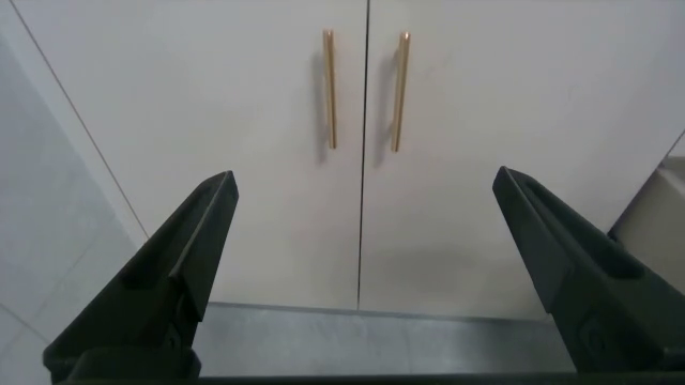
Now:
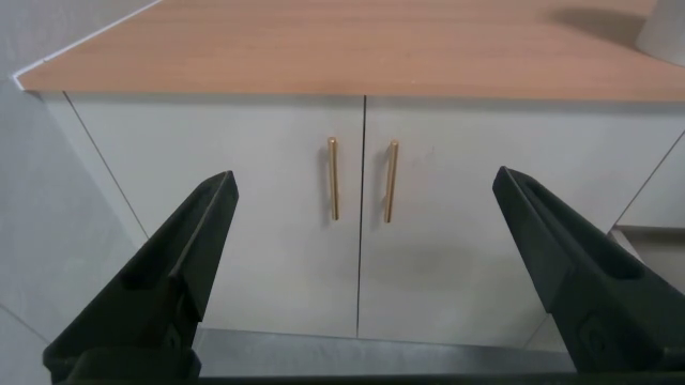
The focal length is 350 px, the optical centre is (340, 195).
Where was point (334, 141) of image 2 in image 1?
[331, 34]
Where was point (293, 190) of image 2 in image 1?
[284, 113]
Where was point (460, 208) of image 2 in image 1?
[480, 136]
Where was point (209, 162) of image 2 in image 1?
[183, 73]
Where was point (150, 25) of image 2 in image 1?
out of view
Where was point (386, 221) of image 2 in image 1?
[394, 151]
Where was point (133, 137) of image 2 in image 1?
[90, 39]
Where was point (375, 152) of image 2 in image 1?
[380, 58]
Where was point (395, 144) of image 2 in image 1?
[405, 38]
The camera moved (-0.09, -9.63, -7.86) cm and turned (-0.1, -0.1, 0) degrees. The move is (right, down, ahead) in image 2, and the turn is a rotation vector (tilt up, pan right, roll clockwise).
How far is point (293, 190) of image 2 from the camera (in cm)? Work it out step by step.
In image 1: (284, 113)
Lens distortion: small
With the camera's turn undone = (284, 113) rotated by (0.1, 0.1, 0) degrees = (285, 112)
Parallax in y = 112 - 190 = -78 px
Pixels from centre = 112 - 195 = -83 px
Depth = (focal length * move down - pixels from centre * move ahead) / parallax = (350 * (-9.63) - (-83) * (-7.86)) / (-78) = (-3370.5 - 652.38) / (-78) = -4022.88 / (-78) = 51.6 cm
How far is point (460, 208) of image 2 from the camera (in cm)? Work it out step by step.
In image 1: (480, 136)
Lens distortion: small
With the camera's turn undone = (480, 136) rotated by (0.1, 0.1, 0) degrees = (481, 135)
Parallax in y = 135 - 208 = -73 px
Pixels from centre = 135 - 195 = -60 px
Depth = (focal length * move down - pixels from centre * move ahead) / parallax = (350 * (-9.63) - (-60) * (-7.86)) / (-73) = (-3370.5 - 471.6) / (-73) = -3842.1 / (-73) = 52.6 cm
